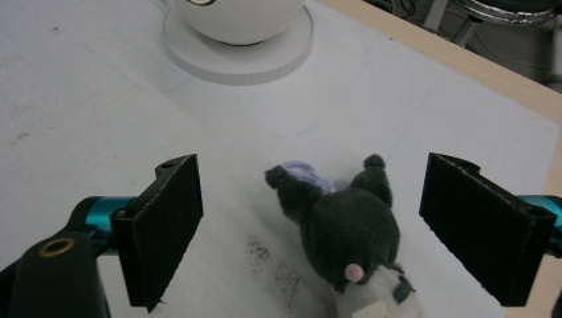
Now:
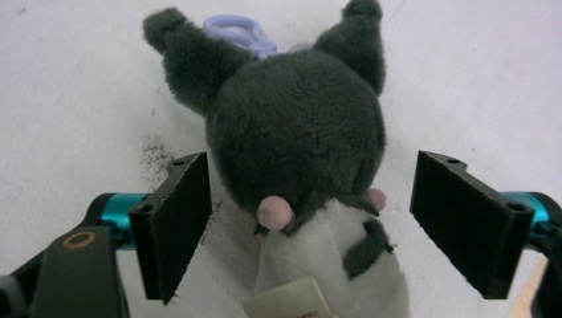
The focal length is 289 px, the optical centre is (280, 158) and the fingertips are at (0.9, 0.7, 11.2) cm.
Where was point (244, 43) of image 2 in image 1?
[312, 180]
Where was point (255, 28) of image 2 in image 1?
[312, 169]
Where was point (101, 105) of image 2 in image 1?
[217, 216]
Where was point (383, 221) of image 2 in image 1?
[407, 275]
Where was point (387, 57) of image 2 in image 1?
[392, 188]
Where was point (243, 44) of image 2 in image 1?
[311, 181]
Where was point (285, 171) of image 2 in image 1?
[357, 250]
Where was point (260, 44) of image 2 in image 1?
[320, 181]
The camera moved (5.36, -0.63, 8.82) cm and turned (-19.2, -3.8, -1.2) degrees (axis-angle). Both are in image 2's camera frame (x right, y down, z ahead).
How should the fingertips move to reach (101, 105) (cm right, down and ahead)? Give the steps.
Same point in image 1: (217, 216)
Lens distortion: small
Without the rotation = (217, 216) rotated by (19.2, 3.8, 1.2) degrees = (237, 117)
Shift in x = 237 - 101 = 136 px
Pixels from centre = 237 - 280 = -43 px
Depth = (focal length · move right - pixels from centre · move ahead) / shift = (289 · 5.36 - (-43) · 8.82) / 136 = (1549.04 - (-379.26)) / 136 = 1928.3 / 136 = 14.2 cm
Right of the camera = (x - centre x) · depth / focal length = (101 - 280) · 14.2 / 289 = -8.8 cm
Down from the camera = (y - centre y) · depth / focal length = (105 - 158) · 14.2 / 289 = -2.6 cm
From the fingertips = (right, down, depth) - fingertips = (-8.8, -2.6, 14.2) - (0.9, 0.7, 11.2) = (-9.7, -3.3, 3.0) cm
Would the fingertips close on that exact spot? no
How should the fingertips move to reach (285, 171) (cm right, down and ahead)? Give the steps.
Same point in image 1: (357, 250)
Lens distortion: small
Without the rotation = (357, 250) rotated by (19.2, 3.8, 1.2) degrees = (373, 153)
Shift in x = 373 - 285 = 88 px
Pixels from centre = 373 - 280 = 93 px
Depth = (focal length · move right - pixels from centre · move ahead) / shift = (289 · 5.36 - 93 · 8.82) / 88 = (1549.04 - 820.26) / 88 = 728.78 / 88 = 8.3 cm
Right of the camera = (x - centre x) · depth / focal length = (285 - 280) · 8.3 / 289 = 0.1 cm
Down from the camera = (y - centre y) · depth / focal length = (171 - 158) · 8.3 / 289 = 0.4 cm
From the fingertips = (right, down, depth) - fingertips = (0.1, 0.4, 8.3) - (0.9, 0.7, 11.2) = (-0.8, -0.3, -2.9) cm
Would the fingertips close on that exact spot? maybe
